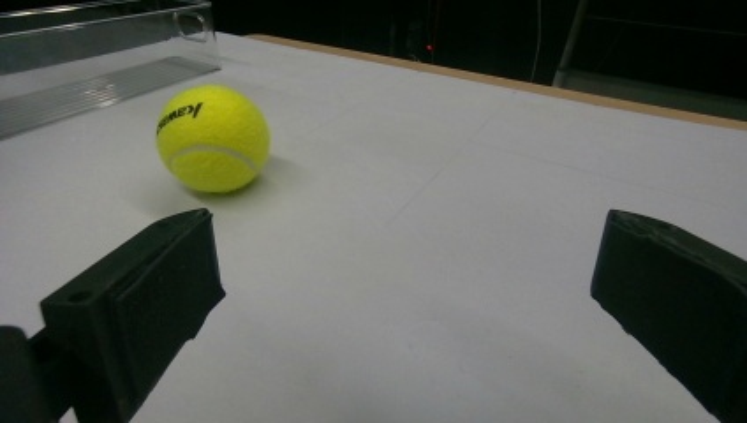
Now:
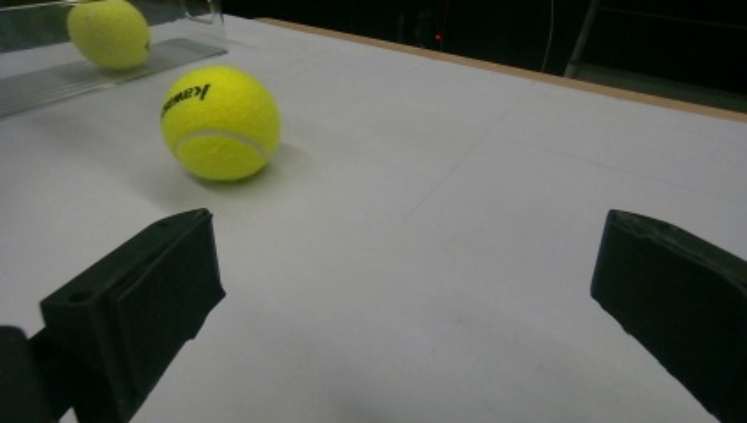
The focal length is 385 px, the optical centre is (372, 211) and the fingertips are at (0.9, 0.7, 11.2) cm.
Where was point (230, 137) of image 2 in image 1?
[222, 152]
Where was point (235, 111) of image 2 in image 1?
[226, 128]
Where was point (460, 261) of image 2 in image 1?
[442, 265]
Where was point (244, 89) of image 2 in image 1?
[234, 106]
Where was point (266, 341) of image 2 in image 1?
[259, 343]
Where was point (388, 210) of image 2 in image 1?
[372, 217]
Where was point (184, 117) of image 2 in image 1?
[177, 134]
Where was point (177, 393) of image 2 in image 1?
[175, 393]
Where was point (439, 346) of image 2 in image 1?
[425, 346]
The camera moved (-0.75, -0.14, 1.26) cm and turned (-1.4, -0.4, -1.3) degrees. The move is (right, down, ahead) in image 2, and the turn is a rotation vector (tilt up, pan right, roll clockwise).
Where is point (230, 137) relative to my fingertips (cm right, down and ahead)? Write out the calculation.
Same point in image 1: (222, 152)
Lens distortion: small
Corrected for the turn = (222, 152) rotated by (1.4, 0.4, 1.3) degrees = (226, 139)
Shift in x = 226 - 230 = -4 px, too small to triangulate
Depth by eye ≈ 20.3 cm
Right of the camera = (x - centre x) * depth / focal length = (230 - 372) * 20.3 / 385 = -7.5 cm
Down from the camera = (y - centre y) * depth / focal length = (137 - 211) * 20.3 / 385 = -3.9 cm
From the fingertips = (right, down, depth) - fingertips = (-7.5, -3.9, 20.3) - (0.9, 0.7, 11.2) = (-8.4, -4.6, 9.1) cm
Between the fingers? no
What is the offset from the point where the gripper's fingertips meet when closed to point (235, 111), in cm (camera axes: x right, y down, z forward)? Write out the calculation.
Same point in image 1: (226, 128)
Lens distortion: small
Corrected for the turn = (226, 128) rotated by (1.4, 0.4, 1.3) degrees = (230, 115)
Shift in x = 230 - 235 = -5 px, too small to triangulate
Depth by eye ≈ 20.1 cm
Right of the camera = (x - centre x) * depth / focal length = (235 - 372) * 20.1 / 385 = -7.2 cm
Down from the camera = (y - centre y) * depth / focal length = (111 - 211) * 20.1 / 385 = -5.2 cm
From the fingertips = (right, down, depth) - fingertips = (-7.2, -5.2, 20.1) - (0.9, 0.7, 11.2) = (-8.1, -5.9, 8.9) cm
Between the fingers? no
